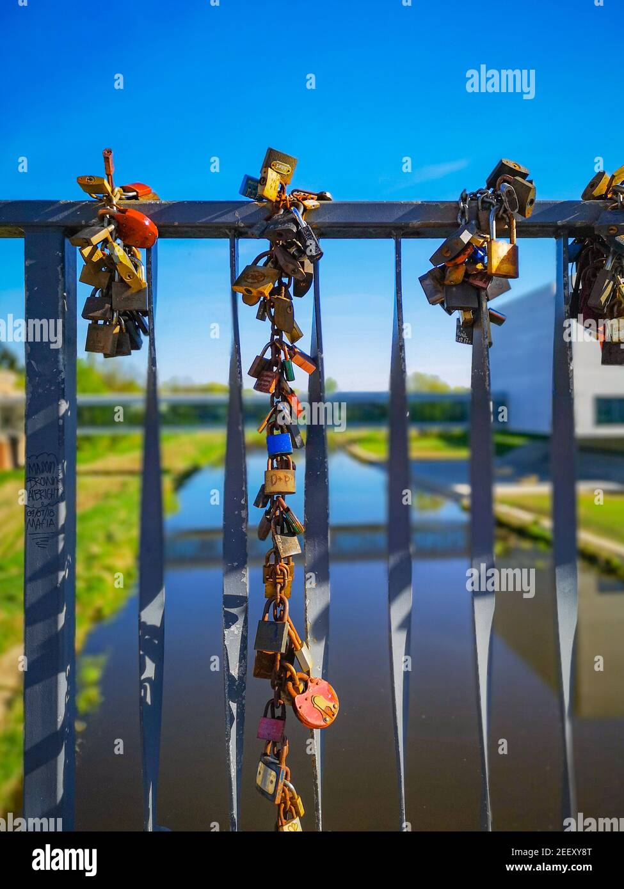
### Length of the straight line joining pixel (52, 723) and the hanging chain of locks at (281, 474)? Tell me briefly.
About 43.3 centimeters.

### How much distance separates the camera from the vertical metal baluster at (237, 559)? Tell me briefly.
Around 89.0 centimeters.

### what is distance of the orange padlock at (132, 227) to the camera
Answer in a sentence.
The depth is 83.8 centimeters.

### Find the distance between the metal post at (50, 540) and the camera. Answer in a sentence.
Its depth is about 89.0 centimeters.

